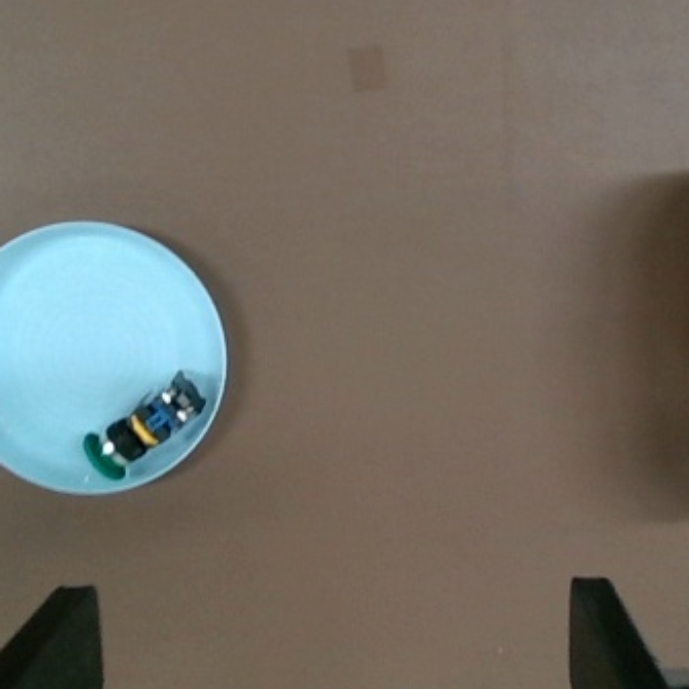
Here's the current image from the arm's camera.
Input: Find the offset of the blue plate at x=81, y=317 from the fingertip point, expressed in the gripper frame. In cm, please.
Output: Left 20.3 centimetres / up 1.4 centimetres / forward 38.4 centimetres
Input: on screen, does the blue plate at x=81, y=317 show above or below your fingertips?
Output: Above
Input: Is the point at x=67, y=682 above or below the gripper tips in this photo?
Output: Below
